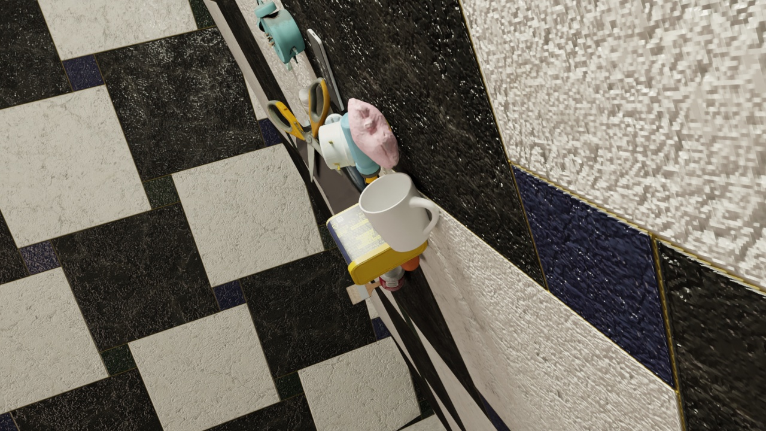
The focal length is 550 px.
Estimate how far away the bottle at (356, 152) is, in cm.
86.4
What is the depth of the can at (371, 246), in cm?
90.5
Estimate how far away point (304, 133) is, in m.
1.019
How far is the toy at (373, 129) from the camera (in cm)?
72.3
